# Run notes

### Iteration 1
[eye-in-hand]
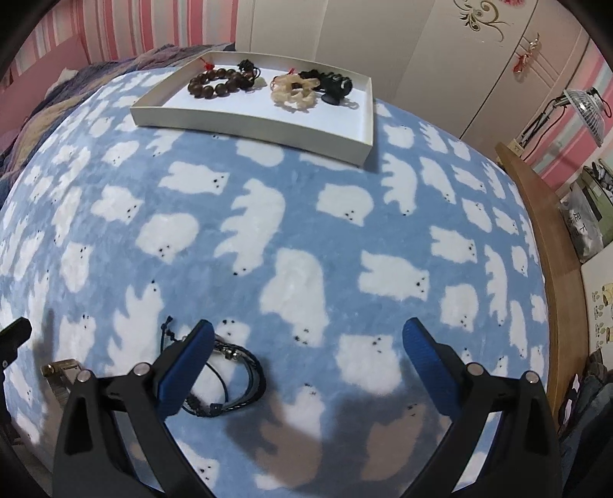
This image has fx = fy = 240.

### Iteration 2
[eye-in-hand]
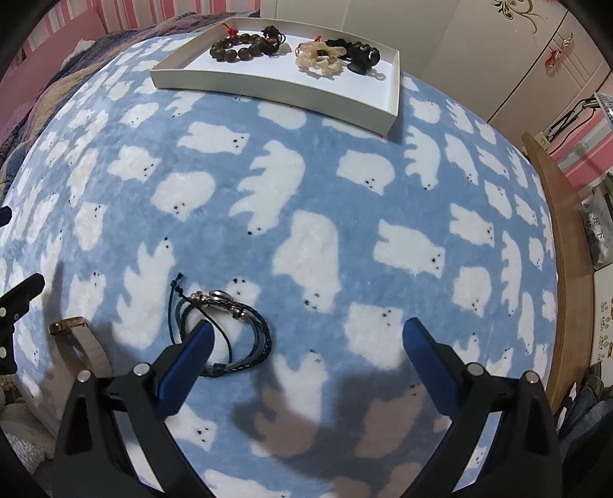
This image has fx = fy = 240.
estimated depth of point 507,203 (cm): 23.9
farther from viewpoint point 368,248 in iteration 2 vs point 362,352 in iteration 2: point 368,248 in iteration 2
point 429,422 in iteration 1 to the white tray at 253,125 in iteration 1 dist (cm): 35.0
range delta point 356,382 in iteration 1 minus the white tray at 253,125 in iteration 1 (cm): -7.0
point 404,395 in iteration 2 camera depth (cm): 15.9
